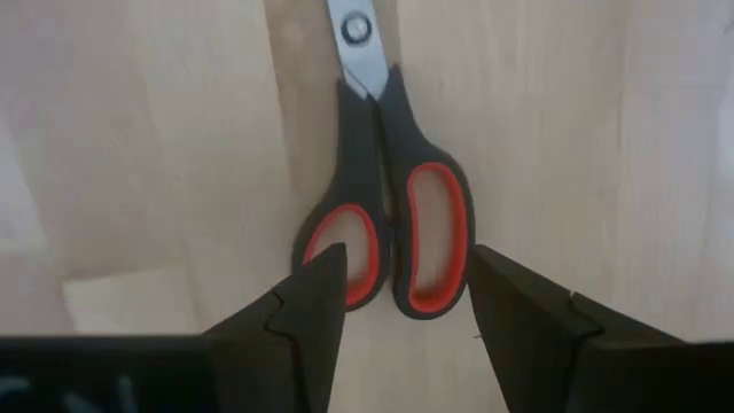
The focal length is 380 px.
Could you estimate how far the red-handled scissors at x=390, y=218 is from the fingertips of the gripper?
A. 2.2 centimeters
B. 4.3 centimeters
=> B
